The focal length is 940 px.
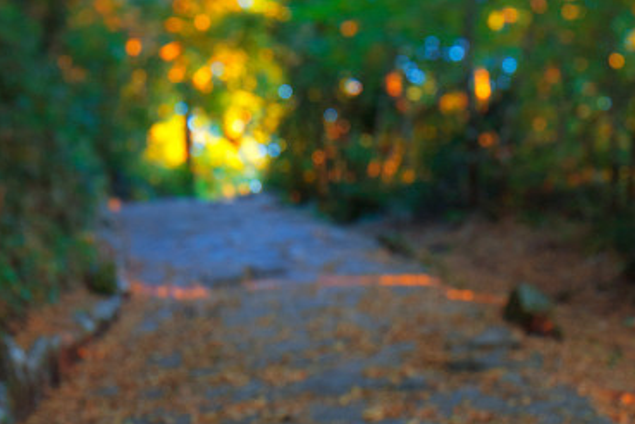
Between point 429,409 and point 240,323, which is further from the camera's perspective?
point 240,323

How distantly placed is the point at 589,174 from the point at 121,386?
29.8 ft

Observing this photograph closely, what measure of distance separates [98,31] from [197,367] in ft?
38.3

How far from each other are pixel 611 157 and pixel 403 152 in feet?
17.6

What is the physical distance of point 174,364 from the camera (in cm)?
651

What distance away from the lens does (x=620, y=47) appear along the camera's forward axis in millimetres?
13475

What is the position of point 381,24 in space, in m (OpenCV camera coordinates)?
(0.90, -2.66, 13.51)

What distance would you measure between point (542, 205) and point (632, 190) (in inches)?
81.6

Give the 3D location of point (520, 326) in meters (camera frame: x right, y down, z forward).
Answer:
(1.47, 0.83, 6.89)

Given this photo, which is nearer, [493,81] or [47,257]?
[47,257]

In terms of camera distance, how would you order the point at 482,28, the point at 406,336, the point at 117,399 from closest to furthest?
the point at 117,399 → the point at 406,336 → the point at 482,28

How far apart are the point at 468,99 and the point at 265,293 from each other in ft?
16.9

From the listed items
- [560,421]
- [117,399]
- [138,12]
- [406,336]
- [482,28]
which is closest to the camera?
[560,421]

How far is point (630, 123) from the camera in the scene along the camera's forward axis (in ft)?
44.9

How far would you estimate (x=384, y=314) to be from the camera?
7.72m

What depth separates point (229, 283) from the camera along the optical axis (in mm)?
10219

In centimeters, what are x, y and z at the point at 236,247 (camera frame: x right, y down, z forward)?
(-109, 48, 1261)

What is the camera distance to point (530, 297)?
276 inches

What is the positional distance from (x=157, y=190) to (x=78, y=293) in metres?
18.0

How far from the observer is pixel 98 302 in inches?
315

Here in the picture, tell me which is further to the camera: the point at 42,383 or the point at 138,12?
the point at 138,12

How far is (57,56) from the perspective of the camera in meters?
13.0

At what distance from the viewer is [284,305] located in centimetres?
846
